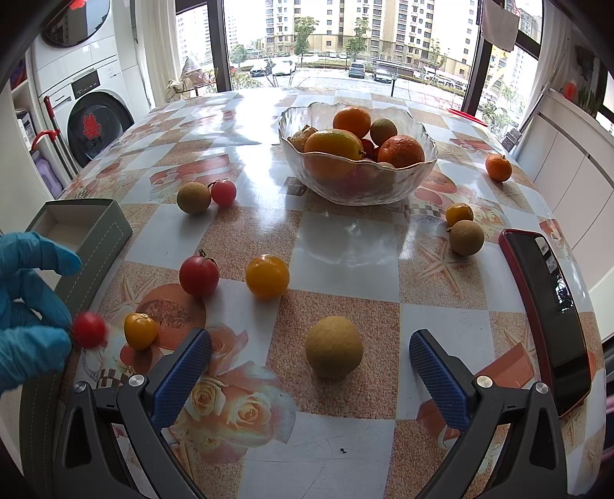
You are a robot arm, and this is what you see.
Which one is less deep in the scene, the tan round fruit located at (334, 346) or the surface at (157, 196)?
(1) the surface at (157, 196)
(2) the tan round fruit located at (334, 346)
2
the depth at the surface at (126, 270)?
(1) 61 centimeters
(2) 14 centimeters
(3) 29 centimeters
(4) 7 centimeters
2
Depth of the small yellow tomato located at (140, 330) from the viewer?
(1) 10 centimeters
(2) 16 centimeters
1
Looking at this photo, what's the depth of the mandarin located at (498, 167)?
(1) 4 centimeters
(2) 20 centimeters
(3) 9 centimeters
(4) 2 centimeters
2
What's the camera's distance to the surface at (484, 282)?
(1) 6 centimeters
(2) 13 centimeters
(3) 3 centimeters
2
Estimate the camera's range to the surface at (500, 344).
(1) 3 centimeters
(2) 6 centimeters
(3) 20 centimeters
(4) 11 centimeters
4
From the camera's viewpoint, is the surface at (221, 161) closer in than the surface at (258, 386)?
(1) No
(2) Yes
1
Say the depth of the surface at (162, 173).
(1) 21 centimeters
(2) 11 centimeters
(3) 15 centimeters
1
